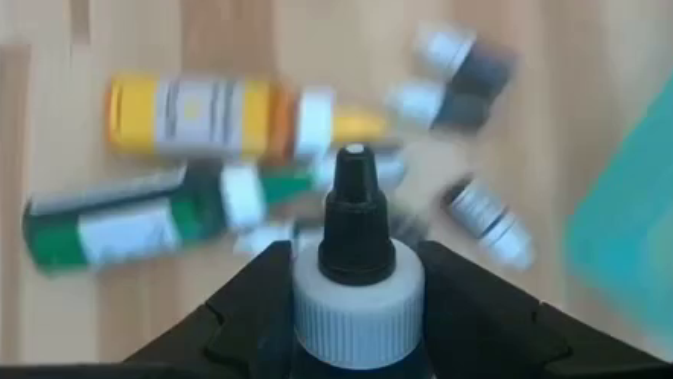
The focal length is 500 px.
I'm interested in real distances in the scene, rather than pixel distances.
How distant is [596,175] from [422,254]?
0.191 metres

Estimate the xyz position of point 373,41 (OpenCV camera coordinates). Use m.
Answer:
(0.018, -0.074, 0.247)

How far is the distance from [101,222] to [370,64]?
14.4 cm

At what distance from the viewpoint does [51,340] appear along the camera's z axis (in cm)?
21.8

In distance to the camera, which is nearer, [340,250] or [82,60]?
[340,250]

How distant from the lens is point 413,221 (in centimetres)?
23.8

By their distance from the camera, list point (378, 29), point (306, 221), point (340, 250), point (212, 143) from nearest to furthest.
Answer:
point (340, 250), point (212, 143), point (306, 221), point (378, 29)

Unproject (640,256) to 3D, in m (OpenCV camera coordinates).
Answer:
(0.149, 0.033, 0.253)

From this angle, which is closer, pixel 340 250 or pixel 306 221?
pixel 340 250

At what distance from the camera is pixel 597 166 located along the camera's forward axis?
25.5cm

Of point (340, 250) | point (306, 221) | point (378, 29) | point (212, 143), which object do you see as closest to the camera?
point (340, 250)

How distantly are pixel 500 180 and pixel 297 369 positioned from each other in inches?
7.11

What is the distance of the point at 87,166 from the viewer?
8.90 inches

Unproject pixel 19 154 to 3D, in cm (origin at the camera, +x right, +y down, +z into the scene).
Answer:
(-15.0, -1.6, 22.3)

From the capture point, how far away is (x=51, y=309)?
219 mm

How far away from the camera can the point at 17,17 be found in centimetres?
22.7

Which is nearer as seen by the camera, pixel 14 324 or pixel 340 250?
pixel 340 250

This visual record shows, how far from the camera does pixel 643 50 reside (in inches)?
10.33

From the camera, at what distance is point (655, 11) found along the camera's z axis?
0.869 ft

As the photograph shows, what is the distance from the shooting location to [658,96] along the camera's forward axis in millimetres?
261

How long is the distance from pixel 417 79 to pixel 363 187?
0.171 m

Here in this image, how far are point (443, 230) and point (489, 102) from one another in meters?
0.067

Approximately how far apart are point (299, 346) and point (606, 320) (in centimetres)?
20.8
